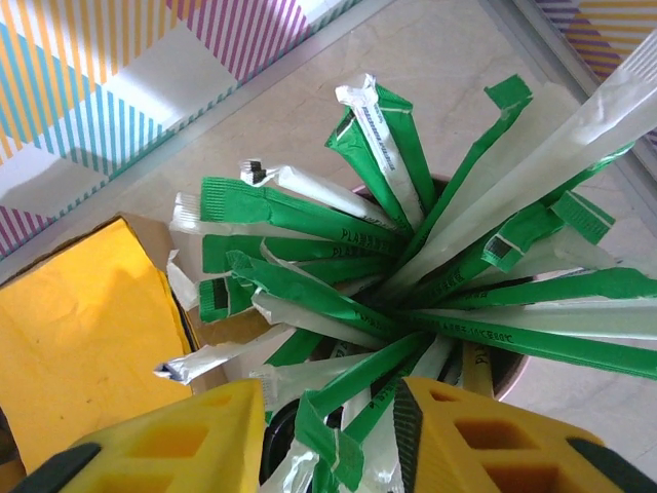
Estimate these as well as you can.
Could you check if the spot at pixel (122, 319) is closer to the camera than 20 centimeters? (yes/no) no
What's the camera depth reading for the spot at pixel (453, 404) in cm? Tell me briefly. 7.5 centimeters or so.
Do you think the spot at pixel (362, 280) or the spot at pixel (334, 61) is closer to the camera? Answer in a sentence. The spot at pixel (362, 280) is closer.
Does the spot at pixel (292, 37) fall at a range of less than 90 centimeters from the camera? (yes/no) yes
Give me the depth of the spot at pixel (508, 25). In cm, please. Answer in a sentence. The spot at pixel (508, 25) sits about 32.6 centimeters away.
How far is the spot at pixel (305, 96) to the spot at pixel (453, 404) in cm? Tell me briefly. Approximately 34.2 centimeters.
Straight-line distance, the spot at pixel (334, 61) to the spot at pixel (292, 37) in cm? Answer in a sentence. I get 5.4 centimeters.
